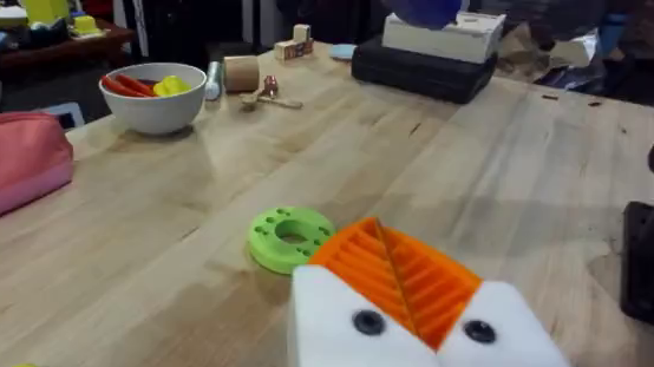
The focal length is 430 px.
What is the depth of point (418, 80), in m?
0.770
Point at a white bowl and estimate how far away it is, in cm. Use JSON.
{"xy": [154, 116], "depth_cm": 59.7}
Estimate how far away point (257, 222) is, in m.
0.438
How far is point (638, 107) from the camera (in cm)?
75.0
